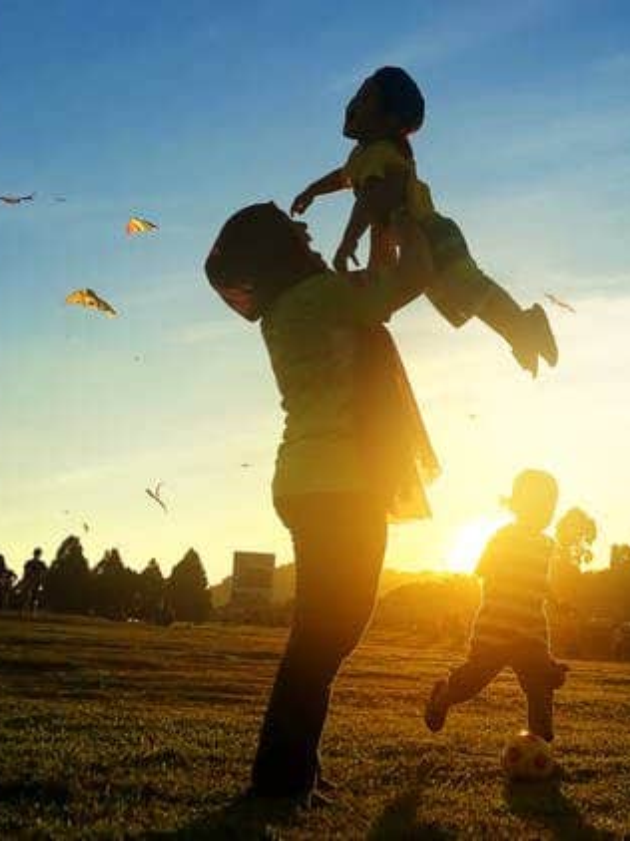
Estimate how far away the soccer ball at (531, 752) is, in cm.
620.3
